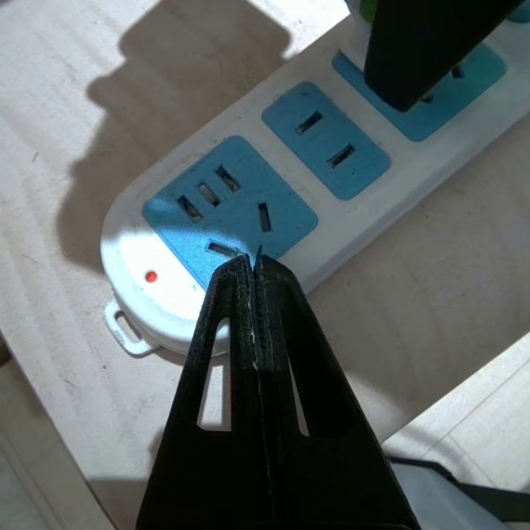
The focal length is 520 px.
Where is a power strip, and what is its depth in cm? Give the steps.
Position in the image: (371, 199)
Edge pixels: (262, 83), (378, 235)
Apparent size = √((378 − 262)² + (235 − 83)²) = 191 px
True size ≈ 5.6 cm
Depth = focal length × true size ÷ apparent size = 520 × 5.6 ÷ 191 = 15.2 cm
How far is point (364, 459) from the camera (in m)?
0.078
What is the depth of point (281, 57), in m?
0.184
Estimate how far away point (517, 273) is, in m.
0.163
